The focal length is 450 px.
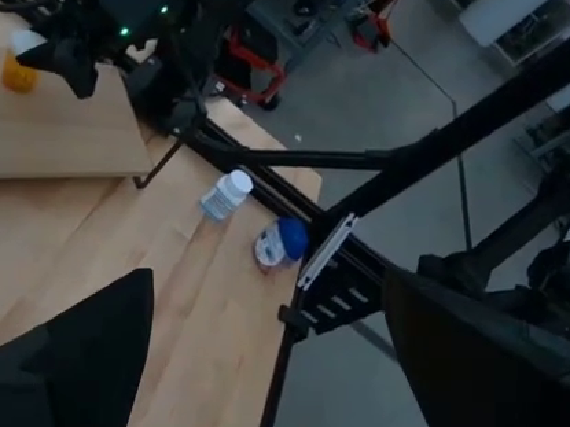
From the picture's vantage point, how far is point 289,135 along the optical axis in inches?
103.30

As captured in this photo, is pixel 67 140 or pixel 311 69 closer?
pixel 67 140

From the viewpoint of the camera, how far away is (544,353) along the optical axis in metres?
0.070

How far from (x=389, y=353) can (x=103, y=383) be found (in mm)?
2326

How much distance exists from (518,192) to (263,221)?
4.826 meters

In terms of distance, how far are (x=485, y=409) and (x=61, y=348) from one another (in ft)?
0.221

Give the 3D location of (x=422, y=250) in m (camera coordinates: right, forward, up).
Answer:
(0.872, 2.983, -0.239)

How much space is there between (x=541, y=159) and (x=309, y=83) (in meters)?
4.191

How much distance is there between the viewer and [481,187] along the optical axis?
4299 millimetres

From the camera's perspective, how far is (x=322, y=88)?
3.225 m

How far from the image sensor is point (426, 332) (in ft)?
0.297

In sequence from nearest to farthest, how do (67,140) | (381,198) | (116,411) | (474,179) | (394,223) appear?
(116,411), (67,140), (381,198), (394,223), (474,179)

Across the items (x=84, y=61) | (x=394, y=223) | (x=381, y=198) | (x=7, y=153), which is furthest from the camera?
(x=394, y=223)

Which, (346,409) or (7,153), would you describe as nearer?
(7,153)

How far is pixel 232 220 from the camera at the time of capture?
736 millimetres

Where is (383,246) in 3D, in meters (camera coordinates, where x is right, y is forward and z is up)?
(0.573, 2.713, -0.195)

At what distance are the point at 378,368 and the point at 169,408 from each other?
5.856 ft

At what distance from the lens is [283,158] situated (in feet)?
2.415

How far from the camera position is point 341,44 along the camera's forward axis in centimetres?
387.2

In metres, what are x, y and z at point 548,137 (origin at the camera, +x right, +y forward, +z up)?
(3.184, 5.786, 0.921)

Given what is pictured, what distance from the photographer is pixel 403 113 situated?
396.9 centimetres

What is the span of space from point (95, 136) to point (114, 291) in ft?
1.796

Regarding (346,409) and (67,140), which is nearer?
(67,140)
